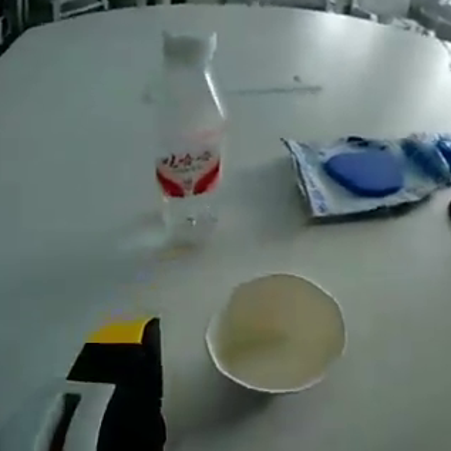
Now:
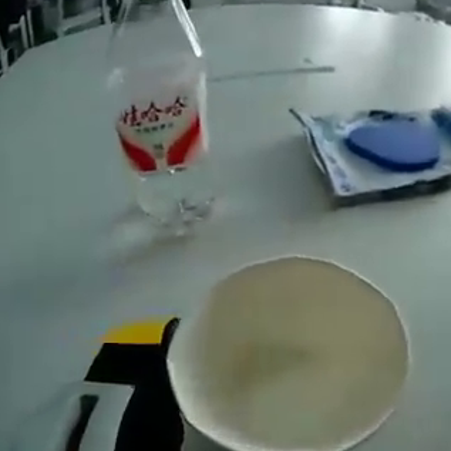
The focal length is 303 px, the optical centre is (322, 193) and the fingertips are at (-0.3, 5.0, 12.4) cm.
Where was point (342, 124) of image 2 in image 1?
[323, 150]
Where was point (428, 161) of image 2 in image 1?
[392, 188]
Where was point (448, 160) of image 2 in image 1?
[410, 188]
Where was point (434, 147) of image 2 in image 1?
[399, 176]
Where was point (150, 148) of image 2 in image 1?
[180, 182]
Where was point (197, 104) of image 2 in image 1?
[219, 153]
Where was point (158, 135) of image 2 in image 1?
[188, 174]
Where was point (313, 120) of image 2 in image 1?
[299, 145]
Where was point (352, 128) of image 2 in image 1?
[331, 154]
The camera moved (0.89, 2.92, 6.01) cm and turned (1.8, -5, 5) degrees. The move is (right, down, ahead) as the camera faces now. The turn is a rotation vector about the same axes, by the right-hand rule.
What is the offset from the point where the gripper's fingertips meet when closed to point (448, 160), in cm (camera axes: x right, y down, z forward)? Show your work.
In image 1: (410, 188)
Lens distortion: too large to triangulate
Depth by eye ≈ 29.5 cm
Right of the camera ≈ 13.1 cm
Down from the camera ≈ -3.4 cm
Offset = (right, down, depth) - fingertips = (13.1, -3.4, 29.5) - (-0.3, 5.0, 12.4) = (13.4, -8.4, 17.1) cm
Between the fingers? no
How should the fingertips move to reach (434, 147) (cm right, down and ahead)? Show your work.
In image 1: (399, 176)
Lens distortion: too large to triangulate
Depth by eye ≈ 30.7 cm
Right of the camera ≈ 12.0 cm
Down from the camera ≈ -4.9 cm
Offset = (right, down, depth) - fingertips = (12.0, -4.9, 30.7) - (-0.3, 5.0, 12.4) = (12.3, -9.9, 18.3) cm
Between the fingers? no
